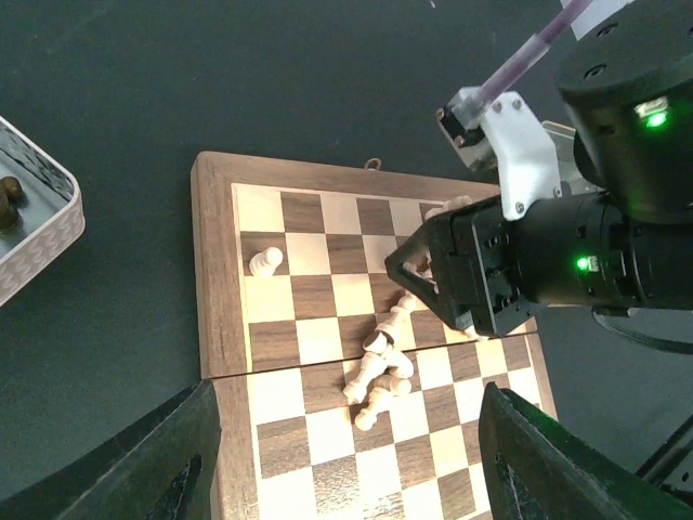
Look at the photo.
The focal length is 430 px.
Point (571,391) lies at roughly 0.42 m from the camera.
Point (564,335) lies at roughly 0.44 m from the camera.
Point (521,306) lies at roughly 0.22 m from the camera.
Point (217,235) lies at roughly 0.26 m from the camera.
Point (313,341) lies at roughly 0.27 m from the camera.
